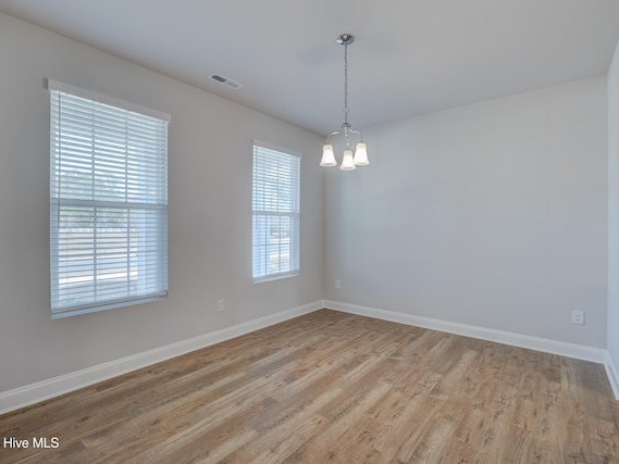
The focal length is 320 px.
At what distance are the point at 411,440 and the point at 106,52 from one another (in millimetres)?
3722

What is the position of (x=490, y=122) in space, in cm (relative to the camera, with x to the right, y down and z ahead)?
(206, -125, 365)

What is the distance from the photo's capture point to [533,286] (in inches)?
134

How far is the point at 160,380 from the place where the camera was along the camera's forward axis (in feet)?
8.77

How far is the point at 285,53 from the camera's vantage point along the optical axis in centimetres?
272

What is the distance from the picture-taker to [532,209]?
11.1 feet

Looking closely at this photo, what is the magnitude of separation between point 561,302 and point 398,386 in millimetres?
2017

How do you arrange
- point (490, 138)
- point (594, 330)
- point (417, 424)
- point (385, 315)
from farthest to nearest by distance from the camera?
point (385, 315)
point (490, 138)
point (594, 330)
point (417, 424)

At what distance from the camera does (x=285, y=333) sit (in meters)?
3.89

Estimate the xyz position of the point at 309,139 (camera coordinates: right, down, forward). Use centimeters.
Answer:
(0, -140, 484)

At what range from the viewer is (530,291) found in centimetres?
342

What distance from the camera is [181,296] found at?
3227 millimetres

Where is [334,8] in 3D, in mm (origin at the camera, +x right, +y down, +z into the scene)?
(169, -1518, 2161)

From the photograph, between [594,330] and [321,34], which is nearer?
[321,34]

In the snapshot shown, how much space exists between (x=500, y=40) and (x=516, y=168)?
1.47m

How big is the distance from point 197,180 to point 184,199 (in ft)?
0.83

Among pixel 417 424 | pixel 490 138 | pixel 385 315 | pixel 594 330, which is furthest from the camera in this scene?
pixel 385 315

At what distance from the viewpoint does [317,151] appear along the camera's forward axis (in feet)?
16.4

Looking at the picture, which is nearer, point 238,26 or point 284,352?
point 238,26

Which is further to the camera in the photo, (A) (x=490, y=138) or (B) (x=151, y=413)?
(A) (x=490, y=138)

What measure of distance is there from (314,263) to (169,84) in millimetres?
3074

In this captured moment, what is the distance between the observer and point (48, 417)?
214 cm

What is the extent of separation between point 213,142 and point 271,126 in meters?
0.98
